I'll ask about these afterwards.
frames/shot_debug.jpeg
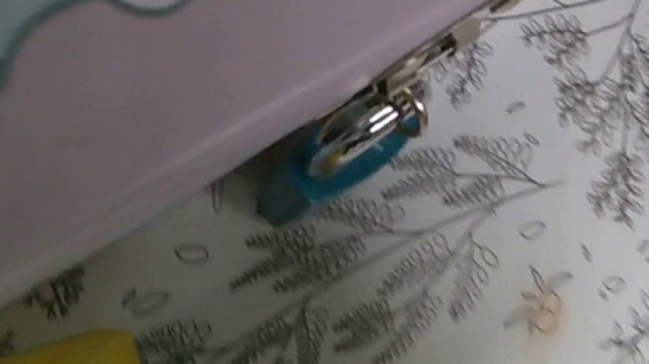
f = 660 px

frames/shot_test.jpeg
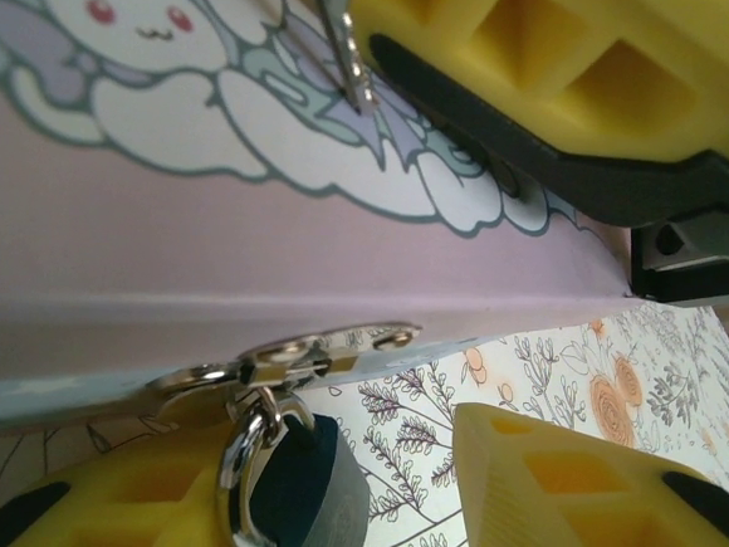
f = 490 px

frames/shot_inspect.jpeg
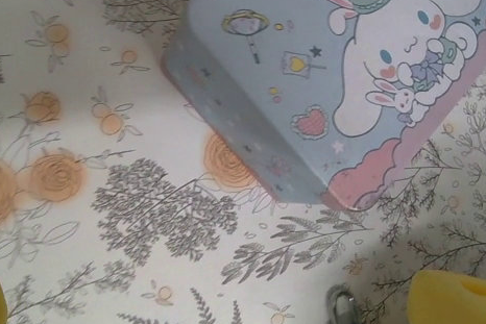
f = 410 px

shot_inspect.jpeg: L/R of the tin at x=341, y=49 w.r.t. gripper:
right
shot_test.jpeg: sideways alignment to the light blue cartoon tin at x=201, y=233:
1.2 cm left
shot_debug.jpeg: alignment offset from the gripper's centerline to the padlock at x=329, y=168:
0.9 cm left, 2.3 cm up
